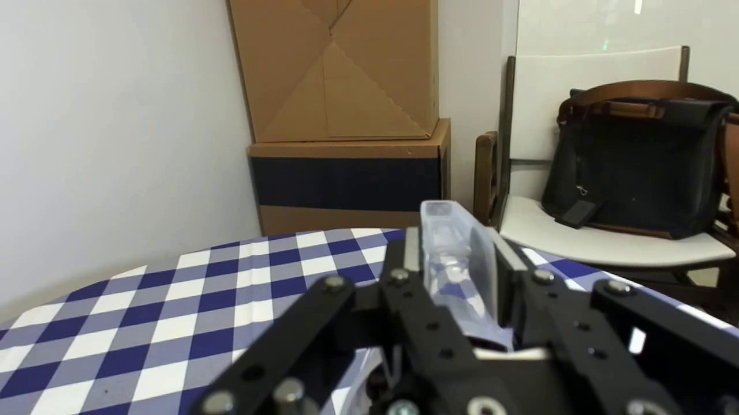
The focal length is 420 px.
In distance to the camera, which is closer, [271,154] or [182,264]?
[182,264]

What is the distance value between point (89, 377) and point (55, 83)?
0.482 meters

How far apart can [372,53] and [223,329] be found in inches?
30.22

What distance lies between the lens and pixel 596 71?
132.3 cm

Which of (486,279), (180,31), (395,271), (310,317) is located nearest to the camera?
(310,317)

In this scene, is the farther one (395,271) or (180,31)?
(180,31)

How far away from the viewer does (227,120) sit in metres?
1.091

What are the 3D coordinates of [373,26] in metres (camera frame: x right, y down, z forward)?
(0.008, -0.431, 1.000)

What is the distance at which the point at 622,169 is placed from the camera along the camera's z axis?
1131mm

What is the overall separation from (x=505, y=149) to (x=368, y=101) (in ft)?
1.756

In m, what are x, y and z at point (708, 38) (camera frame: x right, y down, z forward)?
(1.079, -0.542, 1.353)

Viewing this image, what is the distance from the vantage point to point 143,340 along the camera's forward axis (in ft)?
1.555

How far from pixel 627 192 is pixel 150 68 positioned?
1.177 m

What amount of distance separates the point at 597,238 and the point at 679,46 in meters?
0.752

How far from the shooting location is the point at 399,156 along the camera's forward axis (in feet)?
3.551

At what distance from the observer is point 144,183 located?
2.774 feet

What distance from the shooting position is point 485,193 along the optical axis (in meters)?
1.111

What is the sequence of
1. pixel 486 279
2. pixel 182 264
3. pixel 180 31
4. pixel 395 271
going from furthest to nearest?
1. pixel 180 31
2. pixel 182 264
3. pixel 486 279
4. pixel 395 271

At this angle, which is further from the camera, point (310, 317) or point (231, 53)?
point (231, 53)

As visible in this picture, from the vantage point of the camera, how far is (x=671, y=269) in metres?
0.971

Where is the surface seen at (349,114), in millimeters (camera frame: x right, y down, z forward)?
(-53, -245, 1103)

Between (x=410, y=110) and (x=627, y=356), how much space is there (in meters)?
1.006

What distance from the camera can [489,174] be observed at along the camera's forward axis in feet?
3.524
